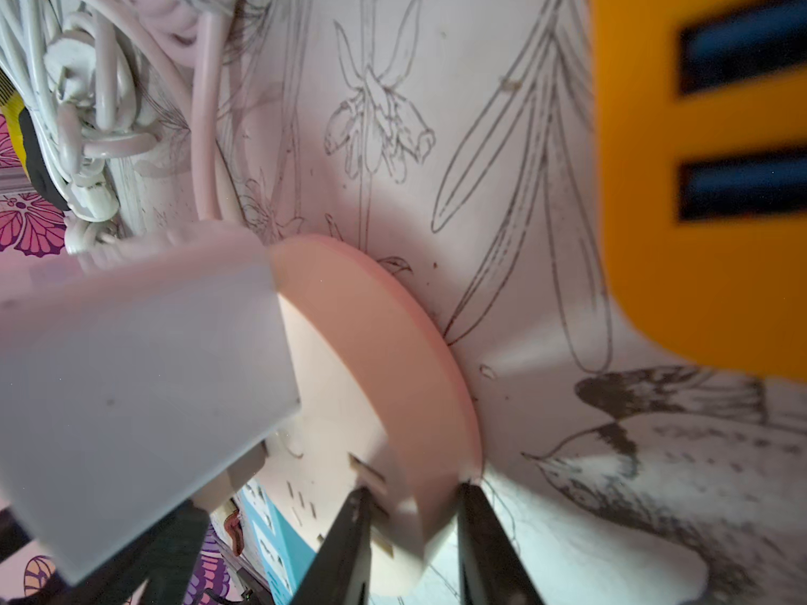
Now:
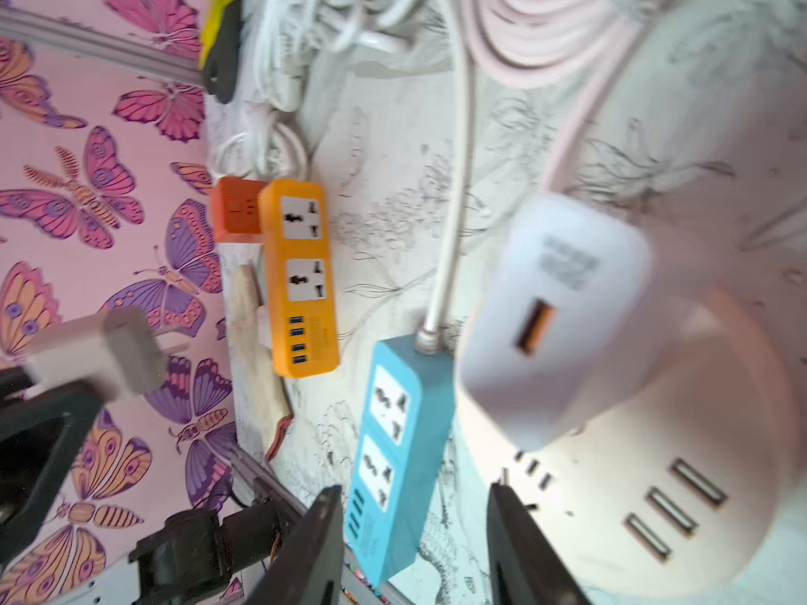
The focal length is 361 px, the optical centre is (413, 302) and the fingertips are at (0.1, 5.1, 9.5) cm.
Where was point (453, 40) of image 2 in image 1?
[187, 135]
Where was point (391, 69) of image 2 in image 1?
[159, 168]
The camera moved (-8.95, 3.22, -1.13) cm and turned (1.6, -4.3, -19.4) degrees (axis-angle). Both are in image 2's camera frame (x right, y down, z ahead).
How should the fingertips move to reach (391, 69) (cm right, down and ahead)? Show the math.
Same point in image 1: (159, 168)
Lens distortion: small
With the camera's turn undone = (159, 168) rotated by (-1.6, 4.3, 19.4) degrees = (253, 117)
Disparity in x = 253 - 391 = -138 px
Pixels from centre = 253 - 413 = -160 px
Depth = (focal length × move right - pixels from centre × move ahead) / disparity = (361 × (-8.95) - (-160) × (-1.13)) / (-138) = (-3230.95 - 180.8) / (-138) = -3411.75 / (-138) = 24.7 cm
Right of the camera ≈ -1.5 cm
Down from the camera ≈ -14.9 cm
From the fingertips = (right, down, depth) - fingertips = (-1.5, -14.9, 24.7) - (0.1, 5.1, 9.5) = (-1.6, -20.0, 15.2) cm
Is that point where the fingertips would close? no
